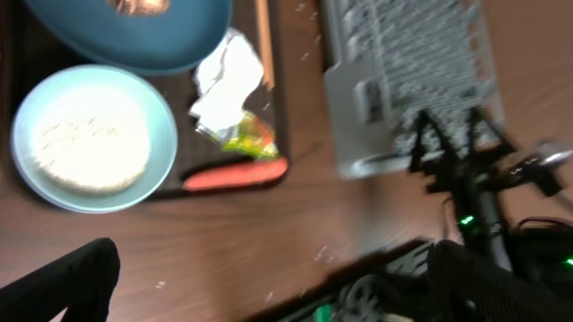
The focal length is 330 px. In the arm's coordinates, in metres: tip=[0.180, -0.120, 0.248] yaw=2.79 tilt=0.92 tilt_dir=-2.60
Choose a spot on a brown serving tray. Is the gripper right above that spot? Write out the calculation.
Brown serving tray: at (36, 56)
Going straight down, the gripper lands at: (90, 224)
Offset right in the picture ≈ -0.059 m
Offset up in the picture ≈ 0.143 m
Picture right, in the arm's axes = (cos(yaw), sin(yaw)) = (cos(2.79), sin(2.79)) = (-0.939, 0.344)
Picture up, in the arm's axes = (-sin(yaw), cos(yaw)) = (-0.344, -0.939)
Move = offset right · picture right + offset up · picture up = -0.059 · (-0.939, 0.344) + 0.143 · (-0.344, -0.939) = (0.006, -0.155) m
Target = tip + move = (0.180, -0.120) + (0.006, -0.155) = (0.186, -0.275) m
Length of the move = √(0.006² + (-0.155)²) = 0.155 m
Lined up (within 0.02 m)? 0.155 ≥ 0.02, so no
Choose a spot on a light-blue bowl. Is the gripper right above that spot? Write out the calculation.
Light-blue bowl: at (88, 78)
Going straight down, the gripper lands at: (90, 224)
Offset right in the picture ≈ -0.022 m
Offset up in the picture ≈ 0.122 m
Picture right, in the arm's axes = (cos(yaw), sin(yaw)) = (cos(2.79), sin(2.79)) = (-0.939, 0.344)
Picture up, in the arm's axes = (-sin(yaw), cos(yaw)) = (-0.344, -0.939)
Move = offset right · picture right + offset up · picture up = -0.022 · (-0.939, 0.344) + 0.122 · (-0.344, -0.939) = (-0.021, -0.122) m
Target = tip + move = (0.180, -0.120) + (-0.021, -0.122) = (0.159, -0.242) m
Length of the move = √((-0.021)² + (-0.122)²) = 0.124 m
Lined up (within 0.02 m)? 0.124 ≥ 0.02, so no
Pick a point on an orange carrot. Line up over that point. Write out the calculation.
Orange carrot: at (257, 172)
Going straight down, the gripper lands at: (90, 224)
Offset right in the picture ≈ 0.162 m
Offset up in the picture ≈ 0.058 m
Picture right, in the arm's axes = (cos(yaw), sin(yaw)) = (cos(2.79), sin(2.79)) = (-0.939, 0.344)
Picture up, in the arm's axes = (-sin(yaw), cos(yaw)) = (-0.344, -0.939)
Move = offset right · picture right + offset up · picture up = 0.162 · (-0.939, 0.344) + 0.058 · (-0.344, -0.939) = (-0.172, 0.001) m
Target = tip + move = (0.180, -0.120) + (-0.172, 0.001) = (0.008, -0.119) m
Length of the move = √((-0.172)² + 0.001²) = 0.172 m
Lined up to begin with (within 0.02 m)? 0.172 ≥ 0.02, so no
